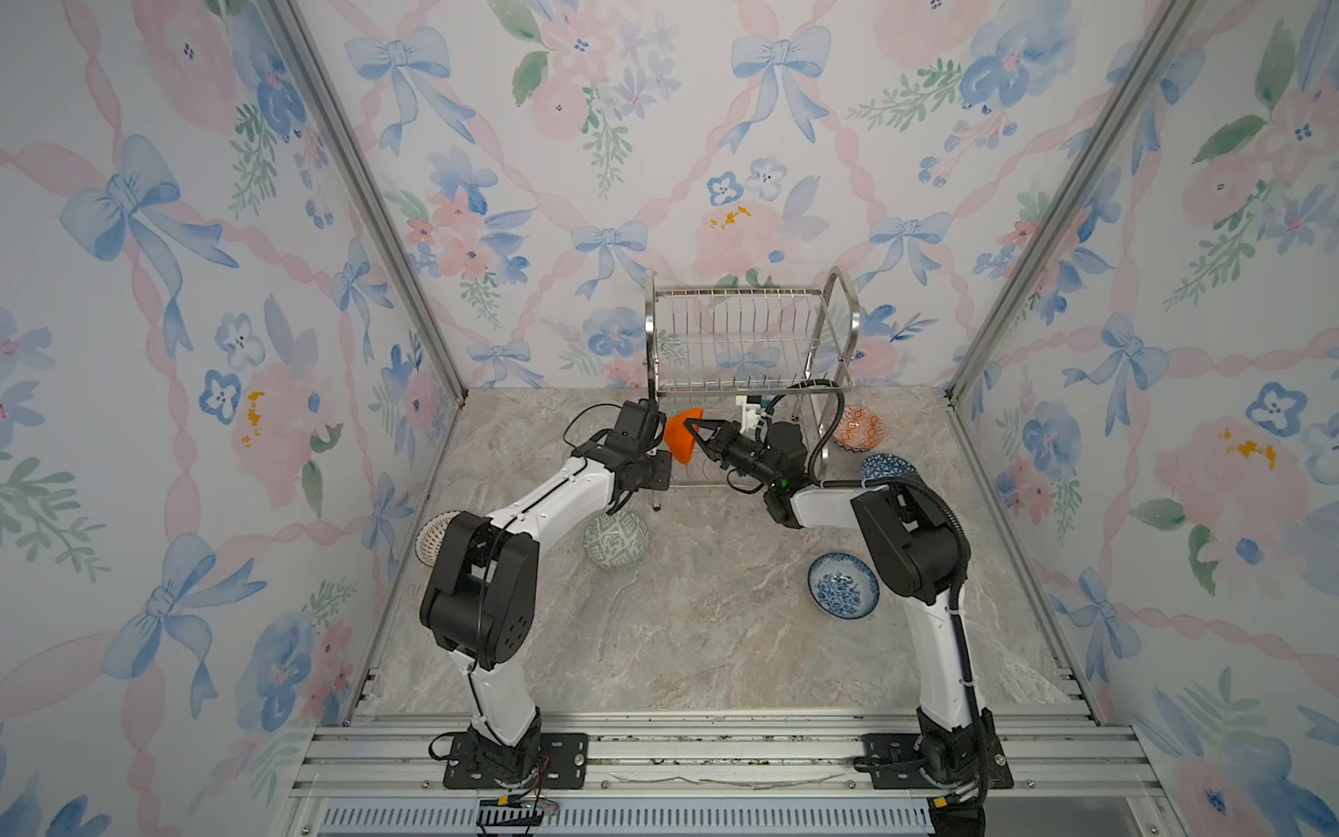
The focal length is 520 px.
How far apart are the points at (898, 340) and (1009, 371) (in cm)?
22.6
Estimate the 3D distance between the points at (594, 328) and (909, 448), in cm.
72.8
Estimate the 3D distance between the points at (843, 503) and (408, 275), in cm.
89.2
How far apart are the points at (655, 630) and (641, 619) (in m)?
0.031
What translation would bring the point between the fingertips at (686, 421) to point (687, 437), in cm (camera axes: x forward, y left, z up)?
-1.2, -0.1, -2.9
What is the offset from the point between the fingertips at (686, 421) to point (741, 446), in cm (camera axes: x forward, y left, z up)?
-6.2, -9.3, -4.4
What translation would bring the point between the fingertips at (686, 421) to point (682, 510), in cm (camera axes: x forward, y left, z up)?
7.7, 0.7, -17.2
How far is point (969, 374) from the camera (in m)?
1.171
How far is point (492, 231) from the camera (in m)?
0.956
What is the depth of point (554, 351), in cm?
118.1
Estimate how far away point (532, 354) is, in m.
1.184
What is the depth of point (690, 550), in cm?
97.3
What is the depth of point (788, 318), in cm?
113.4
